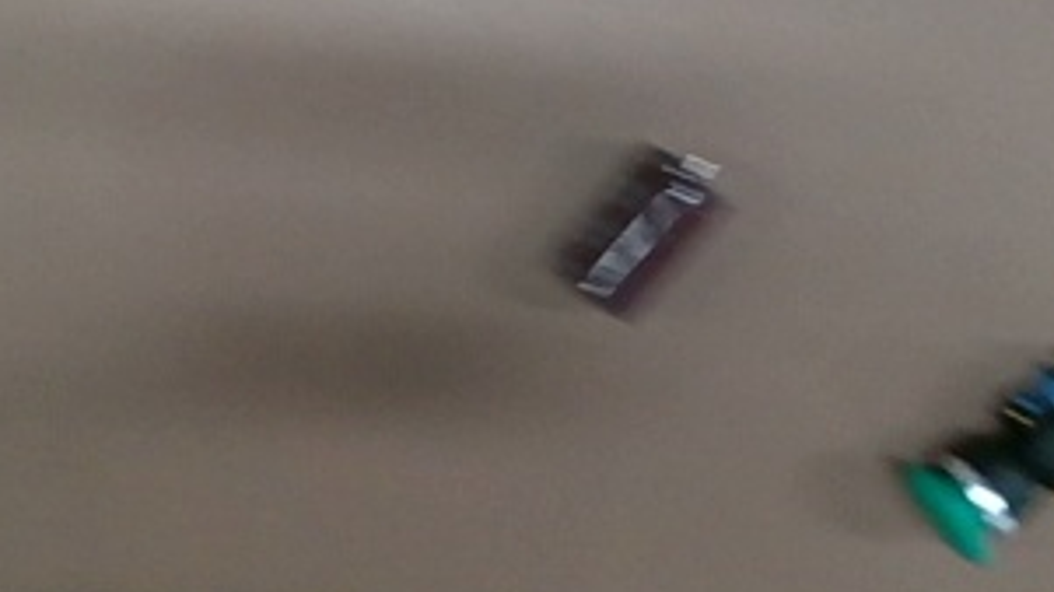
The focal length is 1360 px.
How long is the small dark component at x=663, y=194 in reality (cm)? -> approx. 5.6 centimetres
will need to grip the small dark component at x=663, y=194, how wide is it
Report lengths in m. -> approx. 0.029 metres
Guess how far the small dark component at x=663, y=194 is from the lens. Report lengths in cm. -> approx. 42.4 centimetres
